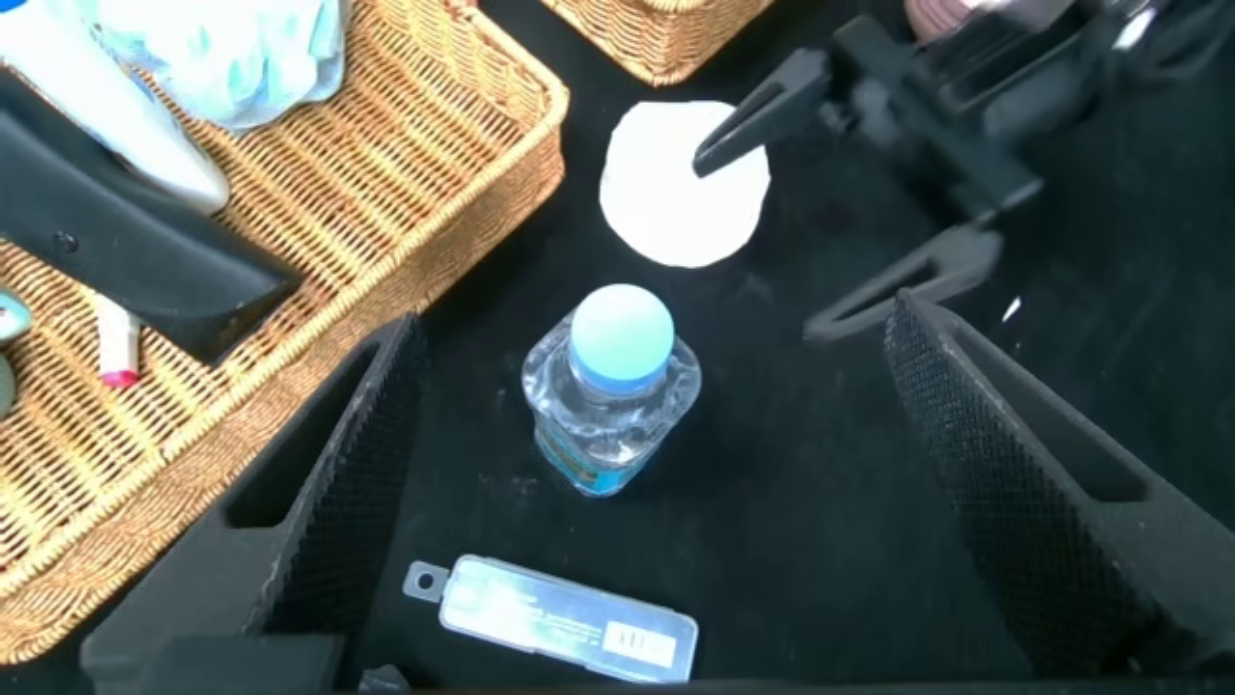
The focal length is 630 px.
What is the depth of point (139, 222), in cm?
27.9
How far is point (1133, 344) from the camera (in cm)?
38.7
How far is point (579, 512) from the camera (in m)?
0.328
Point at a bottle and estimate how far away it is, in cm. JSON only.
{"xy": [610, 367], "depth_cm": 18.5}
